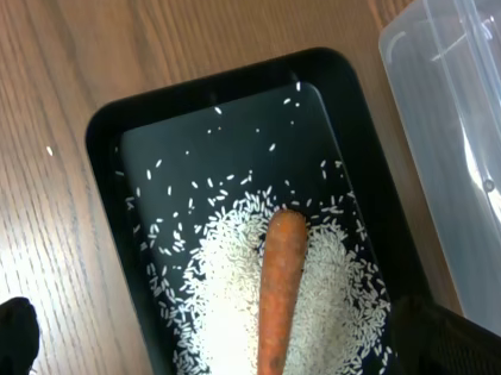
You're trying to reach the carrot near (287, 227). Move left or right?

Right.

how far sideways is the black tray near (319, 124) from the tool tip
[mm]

82 millimetres to the right.

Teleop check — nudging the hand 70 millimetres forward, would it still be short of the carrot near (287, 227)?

Yep.

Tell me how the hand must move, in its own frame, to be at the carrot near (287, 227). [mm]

51 millimetres to the right, 70 millimetres down and 148 millimetres forward.

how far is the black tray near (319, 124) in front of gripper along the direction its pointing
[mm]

215 millimetres.

